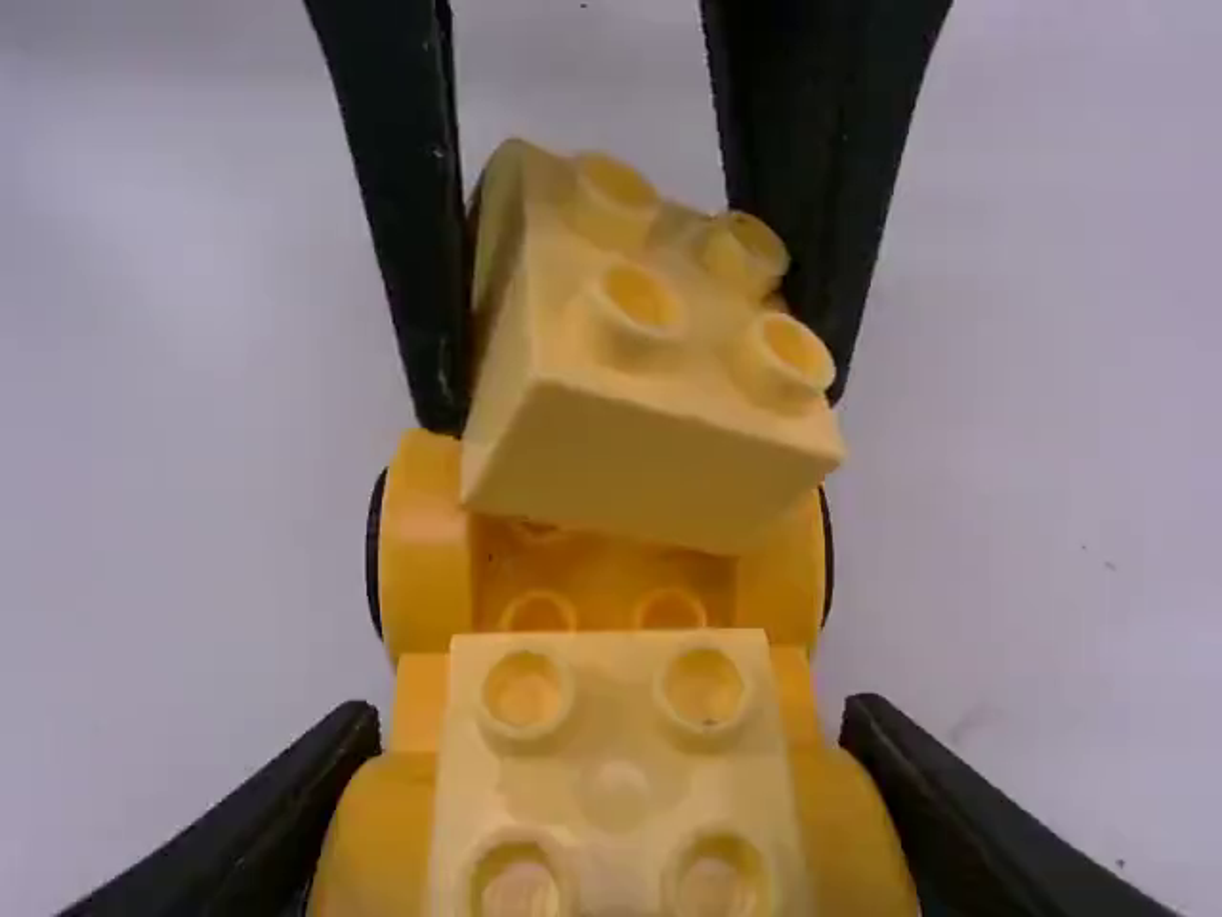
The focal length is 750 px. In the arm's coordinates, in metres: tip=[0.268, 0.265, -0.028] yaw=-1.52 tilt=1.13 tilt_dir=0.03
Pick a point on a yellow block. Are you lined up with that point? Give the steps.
Yellow block: at (650, 465)
Going straight down, the gripper lands at: (618, 741)
Error right in the picture ≈ 0.002 m
Error up in the picture ≈ 0.012 m
Picture right, in the arm's axes = (cos(yaw), sin(yaw)) = (cos(-1.52), sin(-1.52)) = (0.051, -0.999)
Picture up, in the arm's axes = (-sin(yaw), cos(yaw)) = (0.999, 0.051)
Move = error right × picture right + error up × picture up = 0.002 × (0.051, -0.999) + 0.012 × (0.999, 0.051) = (0.012, -0.001) m
Goal = tip + move = (0.268, 0.265) + (0.012, -0.001) = (0.280, 0.264) m
Distance to move = √(0.012² + (-0.001)²) = 0.012 m
Lined up (within 0.02 m)? 0.012 < 0.02, so yes
